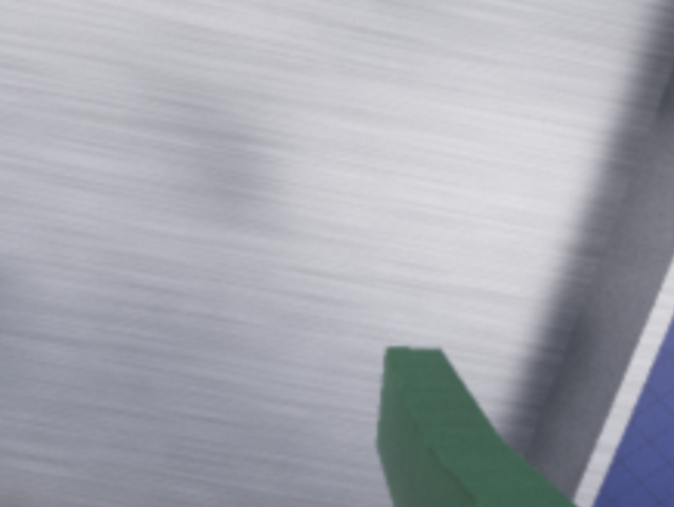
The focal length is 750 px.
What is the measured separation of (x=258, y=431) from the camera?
0.693 feet

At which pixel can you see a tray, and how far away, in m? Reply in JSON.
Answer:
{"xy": [115, 156], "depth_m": 0.175}

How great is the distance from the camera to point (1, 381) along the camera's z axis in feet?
0.64

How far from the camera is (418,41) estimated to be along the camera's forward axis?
0.570 ft

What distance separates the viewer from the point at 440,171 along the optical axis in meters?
0.19
